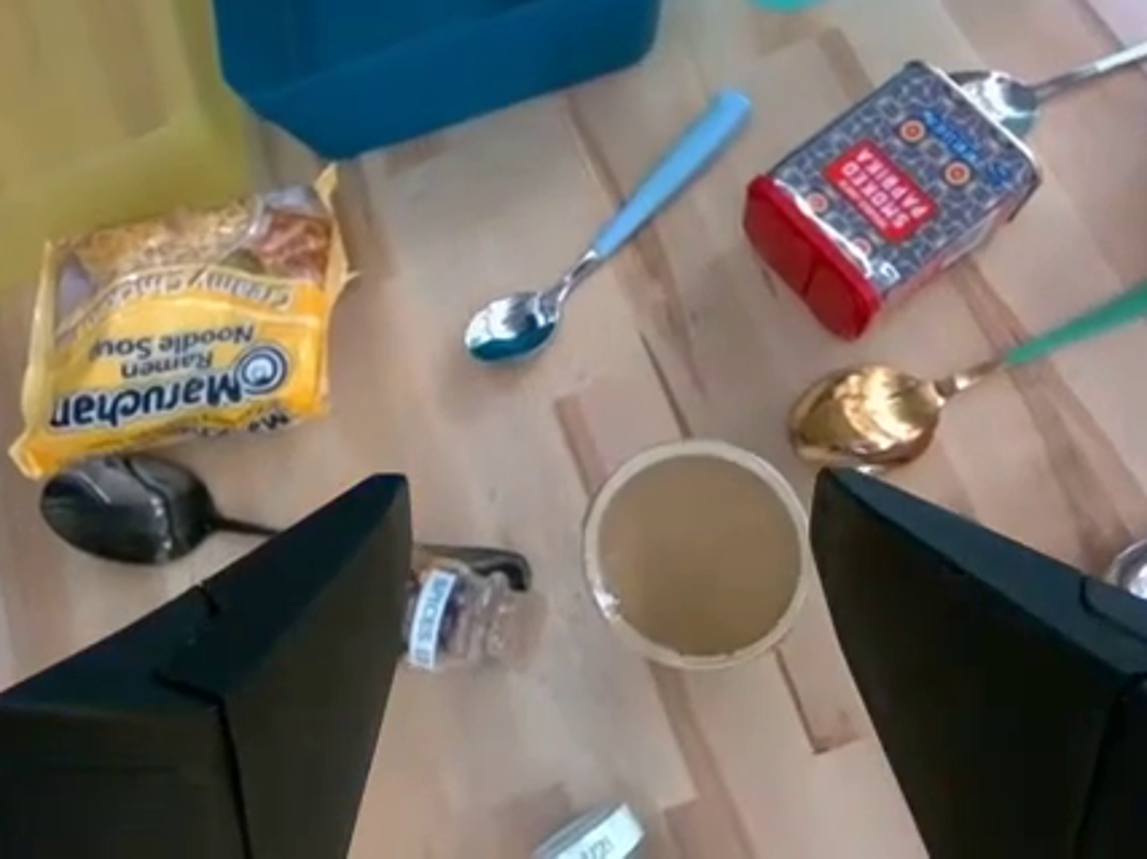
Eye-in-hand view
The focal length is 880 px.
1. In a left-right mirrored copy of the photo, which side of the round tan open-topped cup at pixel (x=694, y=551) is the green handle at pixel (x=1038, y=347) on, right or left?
left
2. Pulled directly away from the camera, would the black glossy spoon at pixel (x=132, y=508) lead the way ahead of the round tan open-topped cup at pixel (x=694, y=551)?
yes
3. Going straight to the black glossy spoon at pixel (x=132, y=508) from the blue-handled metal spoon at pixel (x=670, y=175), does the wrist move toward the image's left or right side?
left
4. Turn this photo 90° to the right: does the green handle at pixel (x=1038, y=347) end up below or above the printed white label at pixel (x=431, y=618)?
below
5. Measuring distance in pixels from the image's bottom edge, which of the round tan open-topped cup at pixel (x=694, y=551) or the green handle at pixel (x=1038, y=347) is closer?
the round tan open-topped cup
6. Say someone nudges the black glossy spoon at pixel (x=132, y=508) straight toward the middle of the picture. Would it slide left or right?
right
